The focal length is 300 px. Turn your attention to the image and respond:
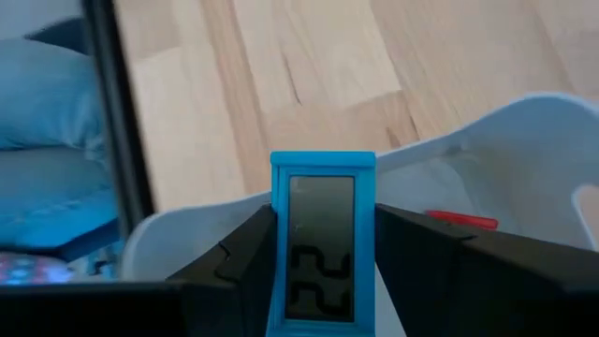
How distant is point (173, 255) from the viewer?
14.8 cm

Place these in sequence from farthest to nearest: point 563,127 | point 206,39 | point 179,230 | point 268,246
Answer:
point 206,39
point 179,230
point 563,127
point 268,246

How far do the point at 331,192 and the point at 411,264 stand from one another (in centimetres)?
3.5

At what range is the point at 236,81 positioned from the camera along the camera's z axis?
0.22 metres

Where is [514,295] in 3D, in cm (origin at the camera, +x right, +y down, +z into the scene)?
(3.1, 1.9, 4.4)

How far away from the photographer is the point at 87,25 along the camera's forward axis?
0.25 metres

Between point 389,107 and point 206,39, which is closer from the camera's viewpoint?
point 389,107

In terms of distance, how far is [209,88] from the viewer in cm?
22.5

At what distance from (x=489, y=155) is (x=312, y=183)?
0.14 meters

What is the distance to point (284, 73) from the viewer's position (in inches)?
8.48

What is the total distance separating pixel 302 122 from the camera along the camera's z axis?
0.21m

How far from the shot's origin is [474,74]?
0.19 metres

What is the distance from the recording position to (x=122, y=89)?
0.24m

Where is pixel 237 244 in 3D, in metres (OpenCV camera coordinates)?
(-0.015, 0.018, 0.073)

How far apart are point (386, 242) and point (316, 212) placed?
24 mm

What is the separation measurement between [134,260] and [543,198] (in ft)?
0.64

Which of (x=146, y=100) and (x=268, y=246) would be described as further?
(x=146, y=100)
